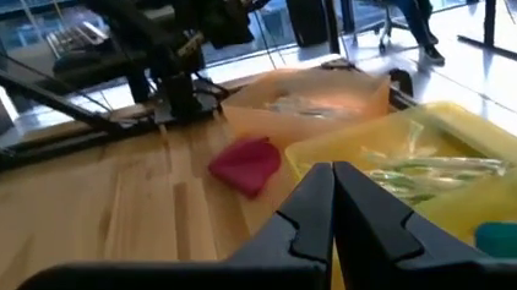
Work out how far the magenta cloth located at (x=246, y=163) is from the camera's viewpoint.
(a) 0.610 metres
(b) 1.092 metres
(a)
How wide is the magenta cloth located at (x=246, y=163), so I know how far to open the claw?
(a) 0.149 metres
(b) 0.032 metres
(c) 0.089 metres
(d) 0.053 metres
(c)
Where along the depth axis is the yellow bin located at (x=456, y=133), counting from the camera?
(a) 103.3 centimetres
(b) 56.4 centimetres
(b)
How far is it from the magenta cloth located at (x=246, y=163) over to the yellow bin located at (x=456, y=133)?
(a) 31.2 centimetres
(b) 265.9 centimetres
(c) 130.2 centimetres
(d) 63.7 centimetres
(a)
